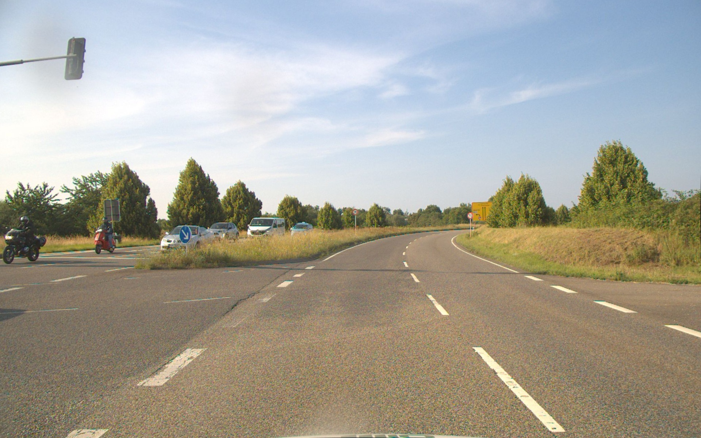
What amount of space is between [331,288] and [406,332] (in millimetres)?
6247

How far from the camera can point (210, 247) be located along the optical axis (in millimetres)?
21185

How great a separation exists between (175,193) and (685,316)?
233ft

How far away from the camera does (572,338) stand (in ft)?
27.0

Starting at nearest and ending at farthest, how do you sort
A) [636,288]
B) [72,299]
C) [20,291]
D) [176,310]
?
[176,310], [72,299], [20,291], [636,288]

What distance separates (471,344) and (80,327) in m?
5.76

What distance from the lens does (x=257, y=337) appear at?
26.5 ft

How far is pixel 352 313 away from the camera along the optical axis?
10.4m

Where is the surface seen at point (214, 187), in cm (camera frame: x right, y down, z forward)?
(-1835, -353, 7640)

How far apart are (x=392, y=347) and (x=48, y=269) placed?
52.8ft

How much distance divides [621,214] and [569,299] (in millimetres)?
14727

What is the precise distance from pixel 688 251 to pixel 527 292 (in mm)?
10406

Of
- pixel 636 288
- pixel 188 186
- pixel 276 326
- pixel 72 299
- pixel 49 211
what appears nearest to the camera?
pixel 276 326

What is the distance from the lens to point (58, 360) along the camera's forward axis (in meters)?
6.62

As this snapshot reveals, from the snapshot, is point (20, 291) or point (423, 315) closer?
point (423, 315)

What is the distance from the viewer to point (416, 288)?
579 inches

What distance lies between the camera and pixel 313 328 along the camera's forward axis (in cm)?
881

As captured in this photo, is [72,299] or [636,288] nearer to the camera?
[72,299]

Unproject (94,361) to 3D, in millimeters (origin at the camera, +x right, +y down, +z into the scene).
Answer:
(-2922, 1551, 6582)

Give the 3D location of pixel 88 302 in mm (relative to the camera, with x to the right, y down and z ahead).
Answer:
(-5270, 1637, 11600)

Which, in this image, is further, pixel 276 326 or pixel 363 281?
pixel 363 281

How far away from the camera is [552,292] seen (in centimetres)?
1414

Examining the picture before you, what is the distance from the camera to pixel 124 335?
26.6ft
